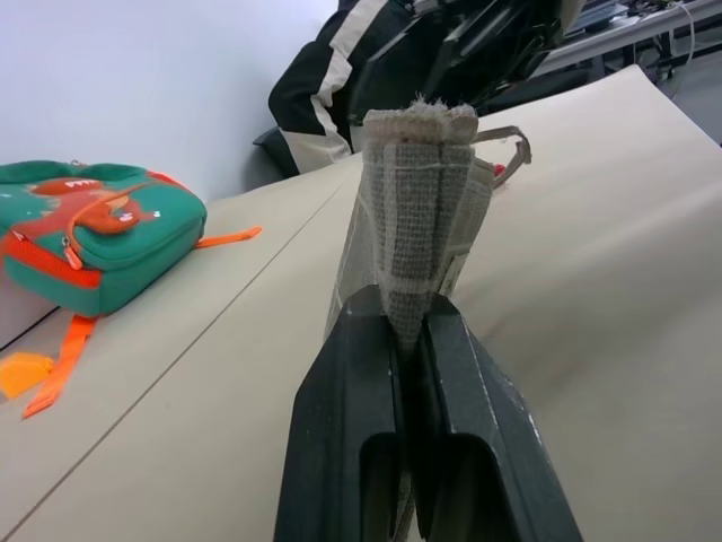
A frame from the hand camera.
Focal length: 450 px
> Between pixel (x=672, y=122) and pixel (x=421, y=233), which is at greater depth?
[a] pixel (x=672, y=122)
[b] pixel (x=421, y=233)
a
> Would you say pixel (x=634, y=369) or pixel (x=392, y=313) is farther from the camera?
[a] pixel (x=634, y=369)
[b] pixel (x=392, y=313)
a
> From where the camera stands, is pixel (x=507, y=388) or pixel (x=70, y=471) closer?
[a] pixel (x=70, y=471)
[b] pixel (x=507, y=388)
b
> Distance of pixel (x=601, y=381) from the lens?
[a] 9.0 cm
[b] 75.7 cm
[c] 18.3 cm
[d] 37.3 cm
c
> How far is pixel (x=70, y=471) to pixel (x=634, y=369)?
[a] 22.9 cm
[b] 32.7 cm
b
